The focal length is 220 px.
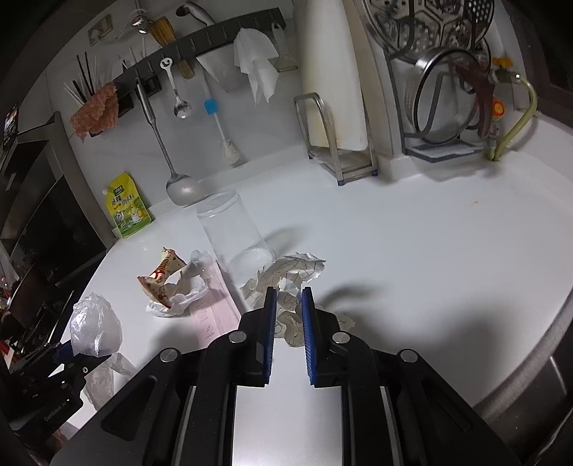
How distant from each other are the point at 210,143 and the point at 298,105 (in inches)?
9.41

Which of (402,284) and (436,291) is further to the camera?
(402,284)

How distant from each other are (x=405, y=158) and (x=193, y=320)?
0.39 metres

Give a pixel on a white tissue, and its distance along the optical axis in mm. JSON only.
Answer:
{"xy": [186, 294], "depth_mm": 219}

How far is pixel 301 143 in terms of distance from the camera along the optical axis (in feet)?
1.75

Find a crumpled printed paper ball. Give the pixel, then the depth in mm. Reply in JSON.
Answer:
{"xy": [287, 272], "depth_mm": 141}

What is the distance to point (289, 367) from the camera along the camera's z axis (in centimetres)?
15.6

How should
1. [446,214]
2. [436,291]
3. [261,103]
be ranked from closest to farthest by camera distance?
1. [436,291]
2. [446,214]
3. [261,103]

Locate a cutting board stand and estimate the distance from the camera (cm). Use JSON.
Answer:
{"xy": [330, 140], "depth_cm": 32.3}

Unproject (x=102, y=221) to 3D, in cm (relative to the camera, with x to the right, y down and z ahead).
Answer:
(-59.4, -7.5, 52.0)

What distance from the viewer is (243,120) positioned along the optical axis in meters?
0.47

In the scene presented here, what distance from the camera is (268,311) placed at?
0.308ft

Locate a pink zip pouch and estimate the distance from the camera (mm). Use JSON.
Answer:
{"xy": [215, 308], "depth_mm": 214}

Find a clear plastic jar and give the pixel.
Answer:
(233, 233)

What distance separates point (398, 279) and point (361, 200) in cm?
16.3

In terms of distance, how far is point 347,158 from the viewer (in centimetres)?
36.7

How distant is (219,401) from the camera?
0.05 metres

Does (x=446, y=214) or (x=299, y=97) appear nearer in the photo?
(x=446, y=214)

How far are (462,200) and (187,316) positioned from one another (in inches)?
15.83

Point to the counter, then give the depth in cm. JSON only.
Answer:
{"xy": [412, 251], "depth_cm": 21.0}

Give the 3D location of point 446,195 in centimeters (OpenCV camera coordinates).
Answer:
(24.0, -7.4, 26.3)

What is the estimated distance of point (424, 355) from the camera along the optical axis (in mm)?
127

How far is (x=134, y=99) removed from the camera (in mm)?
374
